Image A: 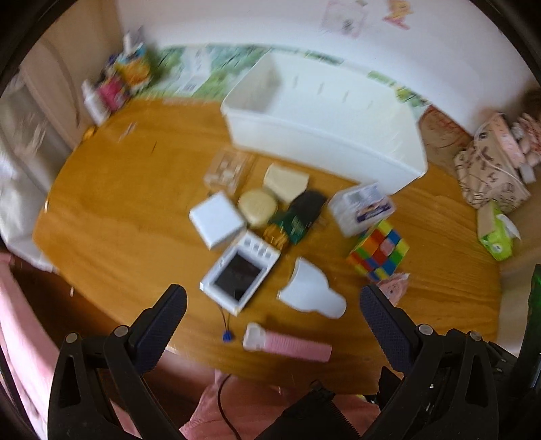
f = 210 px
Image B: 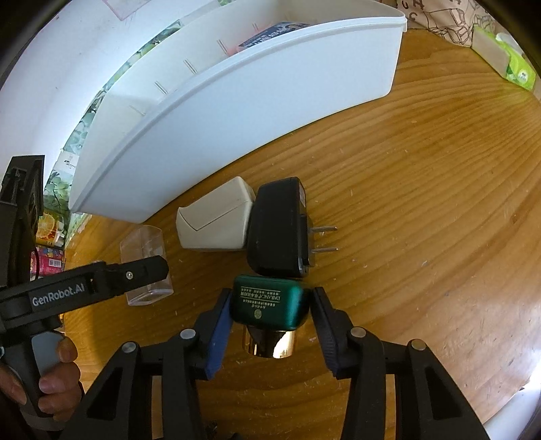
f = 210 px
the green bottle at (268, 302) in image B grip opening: 4 cm
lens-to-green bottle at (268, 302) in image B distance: 9 cm
